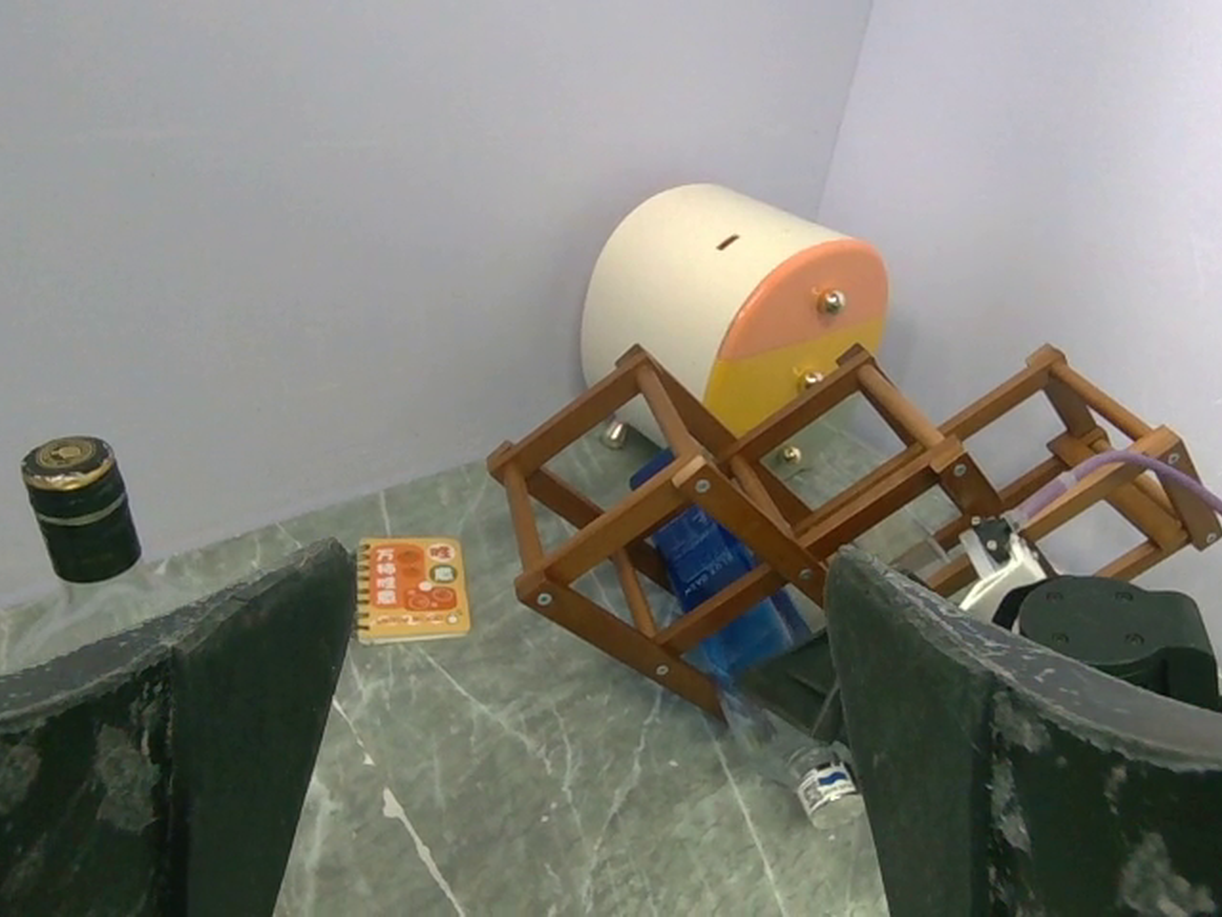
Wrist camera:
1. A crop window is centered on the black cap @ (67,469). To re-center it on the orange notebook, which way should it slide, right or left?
right
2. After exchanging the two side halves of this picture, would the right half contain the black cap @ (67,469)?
yes
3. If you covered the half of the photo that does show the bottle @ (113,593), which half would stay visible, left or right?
right
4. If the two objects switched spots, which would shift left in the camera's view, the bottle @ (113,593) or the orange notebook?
the orange notebook
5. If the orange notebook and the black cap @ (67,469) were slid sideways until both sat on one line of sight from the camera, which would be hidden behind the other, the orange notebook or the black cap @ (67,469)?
the orange notebook
